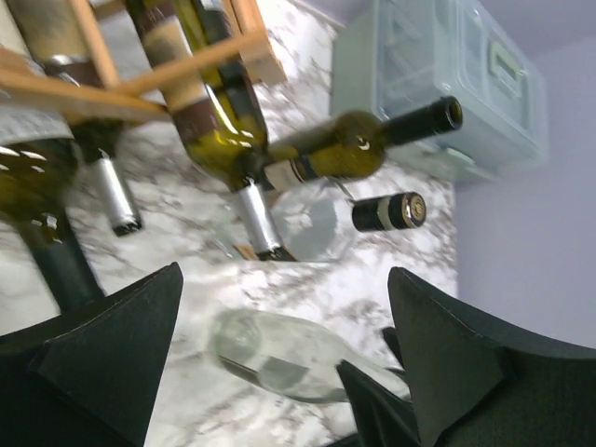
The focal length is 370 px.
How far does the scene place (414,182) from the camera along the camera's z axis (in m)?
0.78

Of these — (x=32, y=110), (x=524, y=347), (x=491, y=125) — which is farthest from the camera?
(x=491, y=125)

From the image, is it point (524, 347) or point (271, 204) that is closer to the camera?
point (524, 347)

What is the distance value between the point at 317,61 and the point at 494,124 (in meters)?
0.31

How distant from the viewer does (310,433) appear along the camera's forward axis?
0.55 metres

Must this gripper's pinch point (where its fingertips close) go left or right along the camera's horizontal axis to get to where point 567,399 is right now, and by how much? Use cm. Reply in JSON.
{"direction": "right", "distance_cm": 4.6}

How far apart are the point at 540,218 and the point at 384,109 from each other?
0.49m

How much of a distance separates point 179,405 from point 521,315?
2.392 feet

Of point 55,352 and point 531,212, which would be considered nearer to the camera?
point 55,352

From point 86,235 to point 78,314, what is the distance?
1.084 feet

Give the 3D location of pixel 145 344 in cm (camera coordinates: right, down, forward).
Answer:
(-4.9, 3.7, 11.4)

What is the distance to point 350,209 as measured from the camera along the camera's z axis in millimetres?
318

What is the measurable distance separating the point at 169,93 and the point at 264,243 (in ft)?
0.48

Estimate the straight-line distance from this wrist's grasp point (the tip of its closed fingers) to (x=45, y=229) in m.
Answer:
0.17

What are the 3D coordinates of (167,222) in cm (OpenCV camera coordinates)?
(-16.0, -0.7, 43.4)

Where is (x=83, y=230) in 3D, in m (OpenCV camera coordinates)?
(-0.227, 0.003, 0.377)

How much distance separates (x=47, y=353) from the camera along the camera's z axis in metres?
0.07

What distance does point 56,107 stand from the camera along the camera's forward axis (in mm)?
198

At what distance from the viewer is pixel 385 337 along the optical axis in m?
0.33

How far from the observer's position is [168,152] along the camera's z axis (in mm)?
441

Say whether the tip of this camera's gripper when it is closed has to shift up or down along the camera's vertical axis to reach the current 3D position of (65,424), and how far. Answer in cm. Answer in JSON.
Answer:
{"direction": "down", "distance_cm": 2.3}

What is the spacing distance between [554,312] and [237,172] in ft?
2.50

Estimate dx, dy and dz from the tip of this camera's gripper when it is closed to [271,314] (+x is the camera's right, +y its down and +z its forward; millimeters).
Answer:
(-34, 99, 351)

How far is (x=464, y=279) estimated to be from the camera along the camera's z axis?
89.6 cm

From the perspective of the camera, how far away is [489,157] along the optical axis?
68.5cm

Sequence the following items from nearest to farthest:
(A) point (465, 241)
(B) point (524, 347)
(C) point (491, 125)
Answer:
(B) point (524, 347), (C) point (491, 125), (A) point (465, 241)

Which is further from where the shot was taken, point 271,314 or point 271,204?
point 271,314
